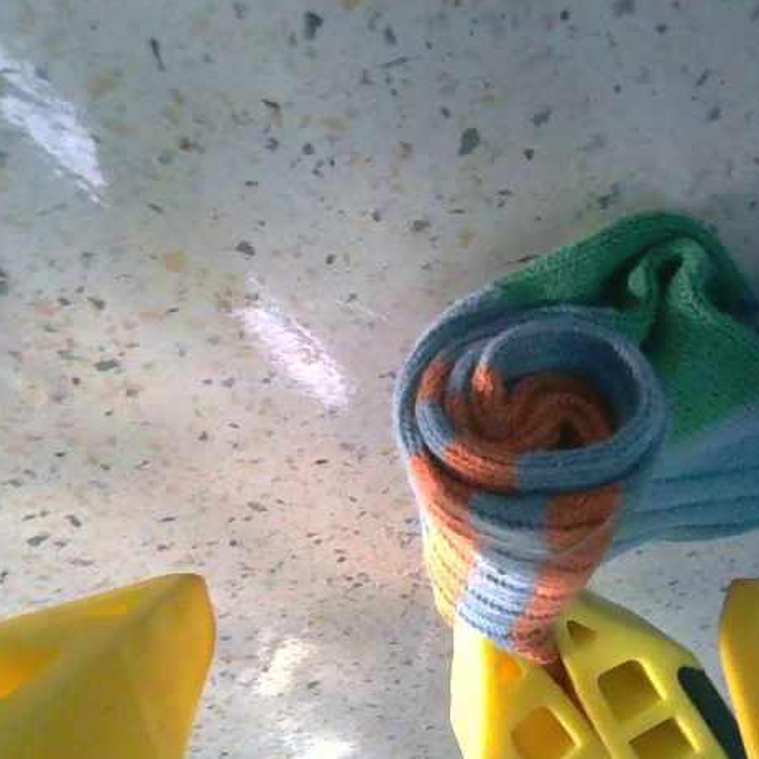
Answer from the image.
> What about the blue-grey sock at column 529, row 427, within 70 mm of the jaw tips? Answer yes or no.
yes
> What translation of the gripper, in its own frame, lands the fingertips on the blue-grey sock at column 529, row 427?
right by 10 mm, up by 22 mm, forward by 15 mm
